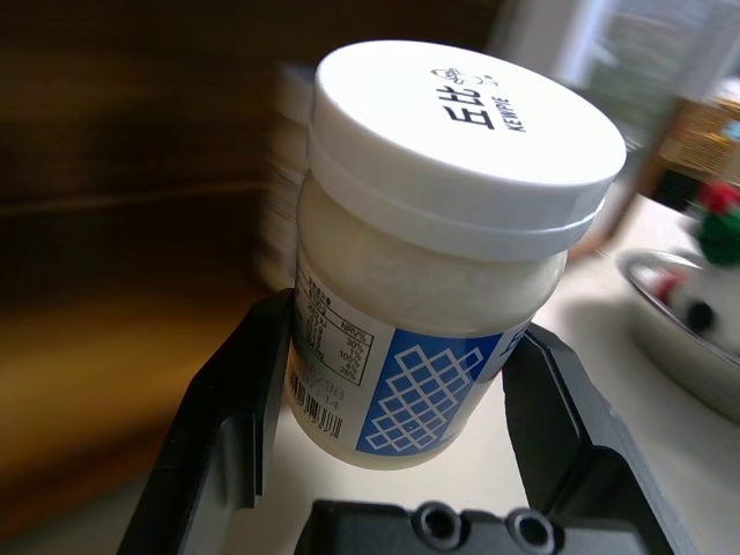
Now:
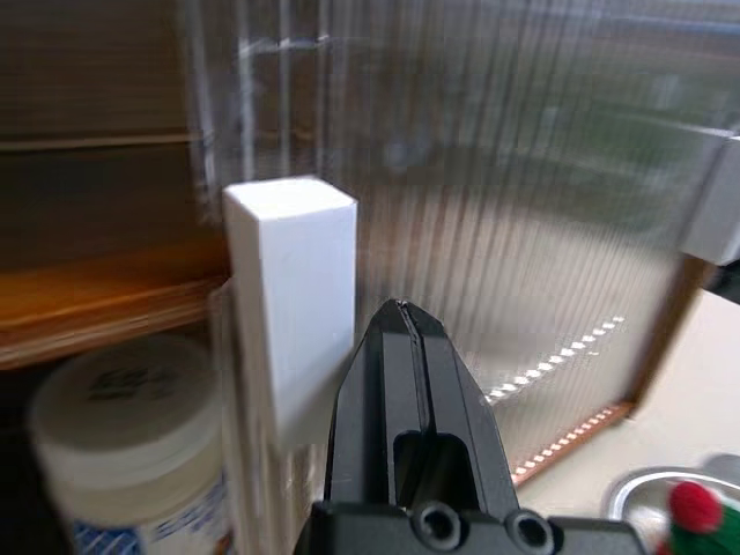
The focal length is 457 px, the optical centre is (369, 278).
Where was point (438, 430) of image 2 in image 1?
on the gripper
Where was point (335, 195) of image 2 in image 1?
out of view
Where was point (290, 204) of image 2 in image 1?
out of view
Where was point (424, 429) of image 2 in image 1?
on the gripper
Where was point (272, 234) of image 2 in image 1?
out of view
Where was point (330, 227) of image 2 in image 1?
out of view
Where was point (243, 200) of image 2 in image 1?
out of view
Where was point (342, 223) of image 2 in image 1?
out of view
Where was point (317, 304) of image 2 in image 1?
out of view
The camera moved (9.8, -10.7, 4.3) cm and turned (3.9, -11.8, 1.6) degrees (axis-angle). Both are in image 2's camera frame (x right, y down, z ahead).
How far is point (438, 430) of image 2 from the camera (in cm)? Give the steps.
Same point in image 1: it moves with the camera, so can't triangulate
Estimated depth ~ 6.8 cm
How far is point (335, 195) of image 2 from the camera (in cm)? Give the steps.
Same point in image 1: out of view, so can't triangulate
Estimated depth ~ 8.3 cm
